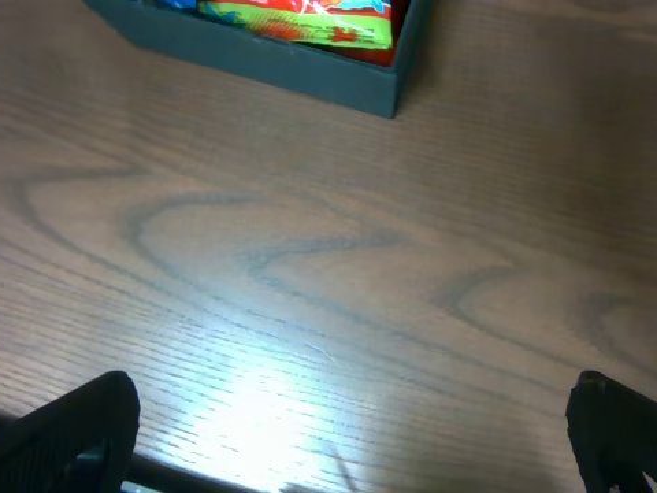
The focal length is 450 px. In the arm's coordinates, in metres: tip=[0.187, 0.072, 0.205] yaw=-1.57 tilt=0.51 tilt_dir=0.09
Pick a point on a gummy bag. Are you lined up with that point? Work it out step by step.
Gummy bag: at (337, 22)
Going straight down, the gripper lands at: (367, 320)
Gap right in the picture ≈ -0.015 m
Gap up in the picture ≈ 0.162 m
Picture right, in the arm's axes = (cos(yaw), sin(yaw)) = (cos(-1.57), sin(-1.57)) = (0.001, -1.000)
Picture up, in the arm's axes = (-sin(yaw), cos(yaw)) = (1.000, 0.001)
Move = gap right × picture right + gap up × picture up = -0.015 × (0.001, -1.000) + 0.162 × (1.000, 0.001) = (0.162, 0.015) m
Target = tip + move = (0.187, 0.072) + (0.162, 0.015) = (0.349, 0.087) m
Distance to move = √(0.162² + 0.015²) = 0.163 m
Lined up (within 0.02 m)? 0.163 ≥ 0.02, so no
